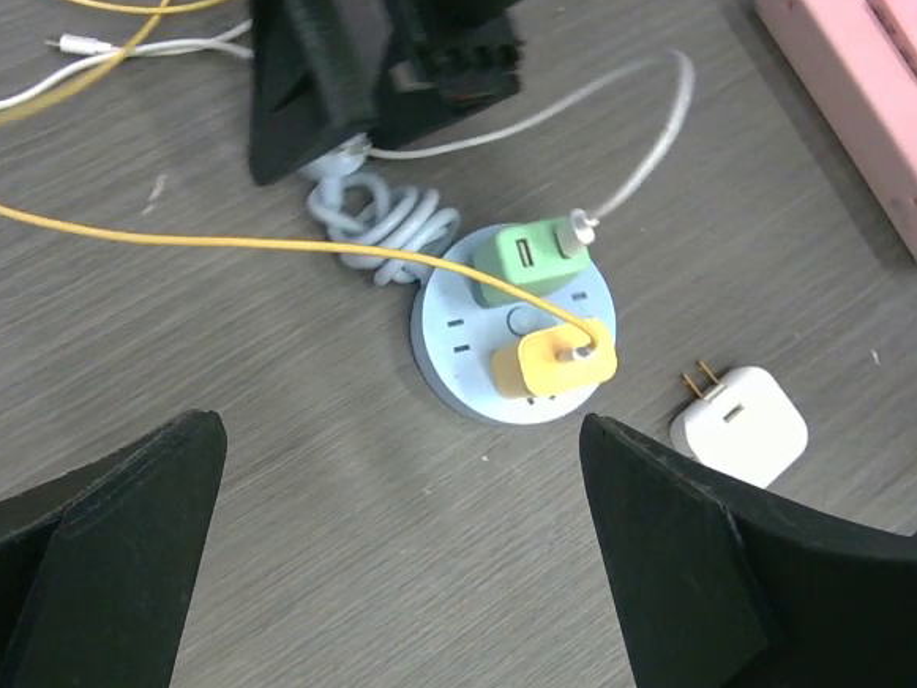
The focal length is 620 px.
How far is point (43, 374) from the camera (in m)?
0.290
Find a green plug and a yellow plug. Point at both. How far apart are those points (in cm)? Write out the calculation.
Green plug: at (524, 256), depth ≈ 26.9 cm
Yellow plug: at (551, 362), depth ≈ 27.1 cm
Gap in the image plane ≈ 4.7 cm
Depth gap = 27.1 - 26.9 = 0.2 cm
Total distance = sqrt(gap in the image plane^2 + depth gap^2) = sqrt(4.7^2 + 0.2^2) = 4.7 cm
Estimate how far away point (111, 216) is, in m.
0.304
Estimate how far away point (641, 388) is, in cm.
34.0
